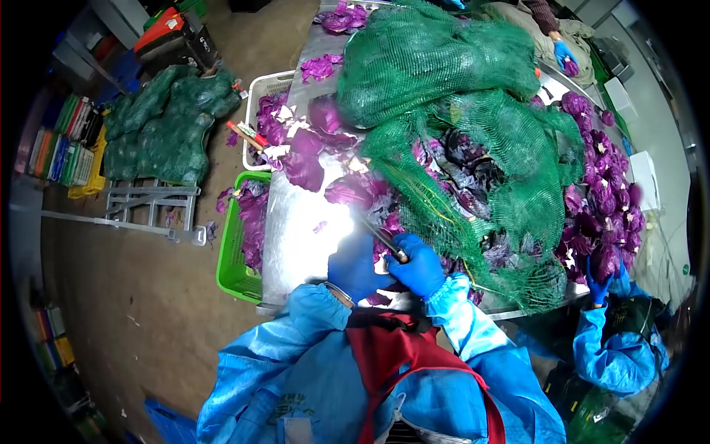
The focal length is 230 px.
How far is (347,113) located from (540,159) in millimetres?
503

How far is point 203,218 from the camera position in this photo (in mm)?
1143

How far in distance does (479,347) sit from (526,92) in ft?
2.13

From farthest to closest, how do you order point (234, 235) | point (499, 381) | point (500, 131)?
1. point (234, 235)
2. point (500, 131)
3. point (499, 381)

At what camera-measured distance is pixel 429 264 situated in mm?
354

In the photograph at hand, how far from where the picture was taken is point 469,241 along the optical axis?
0.45m

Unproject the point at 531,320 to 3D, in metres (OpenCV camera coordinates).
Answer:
(0.711, 0.395, 0.664)

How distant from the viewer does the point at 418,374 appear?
0.22 metres

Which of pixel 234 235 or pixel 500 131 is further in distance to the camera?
pixel 234 235

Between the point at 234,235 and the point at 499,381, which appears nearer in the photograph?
the point at 499,381

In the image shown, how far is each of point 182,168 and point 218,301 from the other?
0.79 meters

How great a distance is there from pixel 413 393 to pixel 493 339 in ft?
0.64

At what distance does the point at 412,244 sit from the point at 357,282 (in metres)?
0.11

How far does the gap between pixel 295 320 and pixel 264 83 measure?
125.8cm

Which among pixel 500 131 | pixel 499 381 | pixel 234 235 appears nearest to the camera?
pixel 499 381

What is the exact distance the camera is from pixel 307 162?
0.50 metres

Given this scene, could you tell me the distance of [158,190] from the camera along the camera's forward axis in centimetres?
92.0

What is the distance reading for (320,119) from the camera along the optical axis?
0.47 meters

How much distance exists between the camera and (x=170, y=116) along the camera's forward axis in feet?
3.04

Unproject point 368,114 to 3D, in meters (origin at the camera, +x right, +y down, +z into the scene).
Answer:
(0.023, -0.234, 0.446)

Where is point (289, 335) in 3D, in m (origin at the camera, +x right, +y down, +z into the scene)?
(-0.104, 0.171, 0.309)

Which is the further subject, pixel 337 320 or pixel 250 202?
pixel 250 202

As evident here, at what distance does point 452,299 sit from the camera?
0.32m
